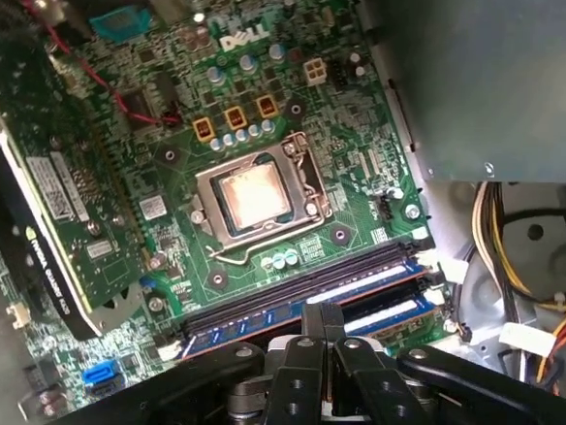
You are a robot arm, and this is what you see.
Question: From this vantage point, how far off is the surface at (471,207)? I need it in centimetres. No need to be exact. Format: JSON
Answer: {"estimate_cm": 23}

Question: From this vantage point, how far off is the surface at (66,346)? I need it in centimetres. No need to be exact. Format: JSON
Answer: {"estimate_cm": 23}

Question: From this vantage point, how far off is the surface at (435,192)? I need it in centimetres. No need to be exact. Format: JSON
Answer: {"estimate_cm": 23}

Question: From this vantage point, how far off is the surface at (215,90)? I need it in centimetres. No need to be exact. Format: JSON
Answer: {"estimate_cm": 21}

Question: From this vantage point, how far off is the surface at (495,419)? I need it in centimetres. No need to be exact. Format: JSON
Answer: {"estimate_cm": 9}

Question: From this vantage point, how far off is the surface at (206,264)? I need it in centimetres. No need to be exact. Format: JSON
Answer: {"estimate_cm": 22}

